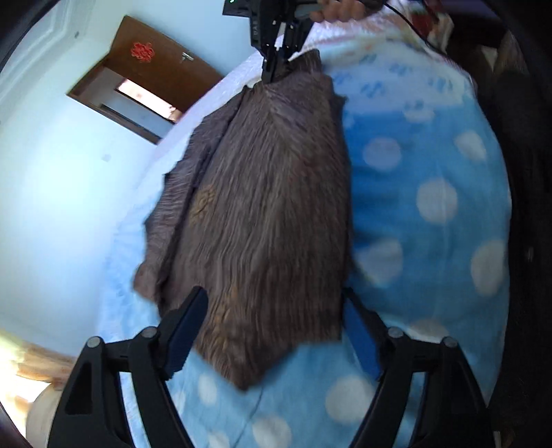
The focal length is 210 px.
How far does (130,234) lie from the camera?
60.9 centimetres

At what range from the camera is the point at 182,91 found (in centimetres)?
202.3

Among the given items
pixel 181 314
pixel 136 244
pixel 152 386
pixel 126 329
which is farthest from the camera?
pixel 136 244

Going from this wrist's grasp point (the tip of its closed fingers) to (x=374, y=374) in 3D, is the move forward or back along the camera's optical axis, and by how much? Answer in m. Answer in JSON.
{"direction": "back", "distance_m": 0.073}

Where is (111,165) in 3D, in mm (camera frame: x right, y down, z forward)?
(-1780, -790, 1794)

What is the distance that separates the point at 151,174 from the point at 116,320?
2.196ft

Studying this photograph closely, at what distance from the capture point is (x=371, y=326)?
7.5cm

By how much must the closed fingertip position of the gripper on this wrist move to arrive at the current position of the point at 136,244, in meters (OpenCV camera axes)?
(-0.330, -0.011, 0.320)

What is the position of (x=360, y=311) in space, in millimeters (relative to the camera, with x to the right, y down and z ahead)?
(42, 35, 87)

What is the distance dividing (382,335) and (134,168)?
265.2cm

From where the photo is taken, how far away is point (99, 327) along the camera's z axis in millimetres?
576

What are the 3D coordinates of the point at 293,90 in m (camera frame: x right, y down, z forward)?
(0.029, -0.179, 0.217)

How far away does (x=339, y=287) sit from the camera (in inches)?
4.45

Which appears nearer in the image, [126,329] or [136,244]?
[126,329]

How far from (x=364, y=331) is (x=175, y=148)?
0.766 m

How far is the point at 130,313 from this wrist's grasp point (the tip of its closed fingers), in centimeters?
33.6

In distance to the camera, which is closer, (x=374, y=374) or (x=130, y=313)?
(x=374, y=374)

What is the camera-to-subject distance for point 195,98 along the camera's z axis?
214.0cm

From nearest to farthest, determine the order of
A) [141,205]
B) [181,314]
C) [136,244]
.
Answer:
[181,314] → [136,244] → [141,205]

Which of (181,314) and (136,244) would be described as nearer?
(181,314)

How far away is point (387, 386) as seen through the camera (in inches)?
1.69

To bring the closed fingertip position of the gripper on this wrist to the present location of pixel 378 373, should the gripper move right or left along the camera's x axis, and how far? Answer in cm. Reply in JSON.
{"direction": "right", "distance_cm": 3.8}

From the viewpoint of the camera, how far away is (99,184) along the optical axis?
169.8cm

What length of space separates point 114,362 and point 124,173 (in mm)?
2561

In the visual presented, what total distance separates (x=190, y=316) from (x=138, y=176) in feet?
8.395

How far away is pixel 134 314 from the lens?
0.293m

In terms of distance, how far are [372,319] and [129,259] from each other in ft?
1.833
